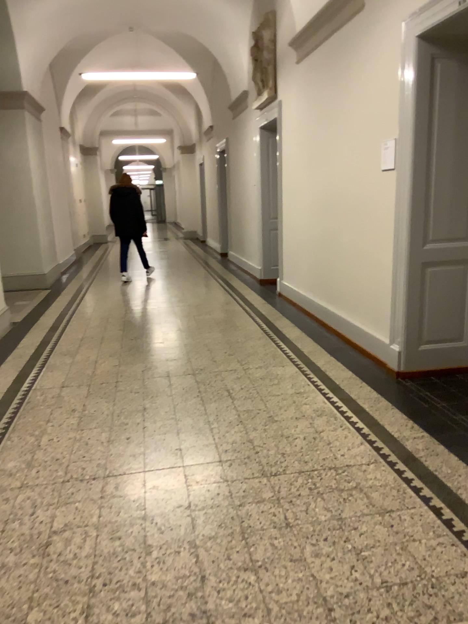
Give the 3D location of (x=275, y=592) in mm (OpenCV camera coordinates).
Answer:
(149, 1009, 1810)

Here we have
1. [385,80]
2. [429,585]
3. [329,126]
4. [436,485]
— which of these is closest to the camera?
[429,585]

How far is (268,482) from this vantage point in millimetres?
2506

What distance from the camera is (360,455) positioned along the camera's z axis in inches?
107

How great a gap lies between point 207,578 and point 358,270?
10.2ft

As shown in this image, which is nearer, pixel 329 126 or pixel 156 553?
pixel 156 553

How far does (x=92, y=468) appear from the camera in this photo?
2701mm

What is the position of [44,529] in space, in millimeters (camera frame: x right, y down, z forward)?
(-811, 960, 2211)

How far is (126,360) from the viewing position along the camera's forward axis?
14.7 feet

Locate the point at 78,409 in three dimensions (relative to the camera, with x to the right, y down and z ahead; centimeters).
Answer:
(-104, 70, 347)

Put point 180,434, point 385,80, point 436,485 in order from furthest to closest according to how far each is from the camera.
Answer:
1. point 385,80
2. point 180,434
3. point 436,485

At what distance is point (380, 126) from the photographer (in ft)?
12.5

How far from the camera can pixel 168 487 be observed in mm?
2496

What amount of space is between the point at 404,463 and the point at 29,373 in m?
3.03

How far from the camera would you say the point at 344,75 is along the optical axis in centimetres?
444

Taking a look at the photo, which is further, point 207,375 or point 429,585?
point 207,375

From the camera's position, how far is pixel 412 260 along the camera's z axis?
367 cm

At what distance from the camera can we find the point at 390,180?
3.66m

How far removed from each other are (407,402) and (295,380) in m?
0.83

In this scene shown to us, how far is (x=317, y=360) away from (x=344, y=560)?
7.98 ft

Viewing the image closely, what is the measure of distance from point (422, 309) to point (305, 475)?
1767 millimetres

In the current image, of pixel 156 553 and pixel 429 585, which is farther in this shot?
pixel 156 553

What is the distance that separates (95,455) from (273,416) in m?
1.10
